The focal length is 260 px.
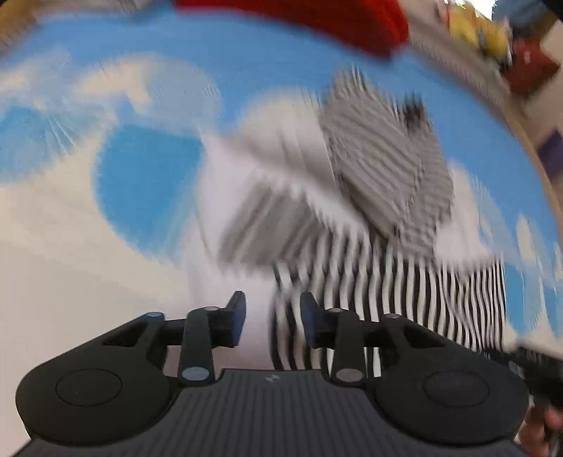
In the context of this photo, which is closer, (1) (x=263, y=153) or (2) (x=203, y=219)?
(2) (x=203, y=219)

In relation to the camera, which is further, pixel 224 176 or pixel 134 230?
pixel 224 176

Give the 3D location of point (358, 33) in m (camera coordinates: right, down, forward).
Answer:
(0.197, -0.482, 0.469)

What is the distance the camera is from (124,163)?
0.796 ft

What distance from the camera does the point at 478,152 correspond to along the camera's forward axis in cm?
44.4

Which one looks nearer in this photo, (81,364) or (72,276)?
(81,364)

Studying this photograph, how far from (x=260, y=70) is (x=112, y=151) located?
0.254 meters

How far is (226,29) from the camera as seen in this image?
395mm

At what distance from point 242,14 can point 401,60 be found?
1.393 ft

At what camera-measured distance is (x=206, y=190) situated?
253 mm

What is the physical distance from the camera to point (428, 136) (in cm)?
34.2

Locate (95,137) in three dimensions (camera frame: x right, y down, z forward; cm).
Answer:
(-21.6, -11.7, 24.6)

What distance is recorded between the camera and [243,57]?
0.362 meters

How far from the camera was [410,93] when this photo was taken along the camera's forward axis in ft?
1.483

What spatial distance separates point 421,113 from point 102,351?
477mm

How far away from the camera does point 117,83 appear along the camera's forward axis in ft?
0.939

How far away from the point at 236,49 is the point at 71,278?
1.383 feet
